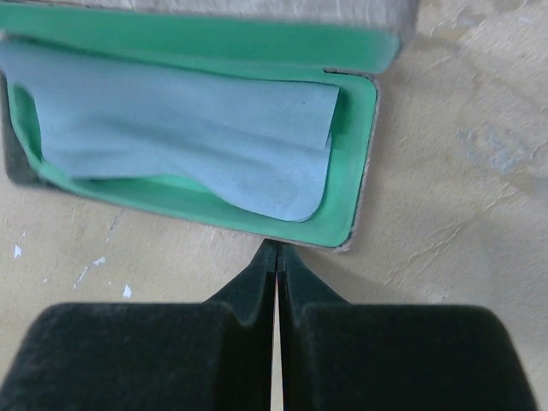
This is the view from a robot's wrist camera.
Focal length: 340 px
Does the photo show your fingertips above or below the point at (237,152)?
below
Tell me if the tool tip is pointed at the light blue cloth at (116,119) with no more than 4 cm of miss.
no
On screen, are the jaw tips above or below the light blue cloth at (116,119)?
below
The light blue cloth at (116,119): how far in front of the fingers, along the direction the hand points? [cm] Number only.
3.4
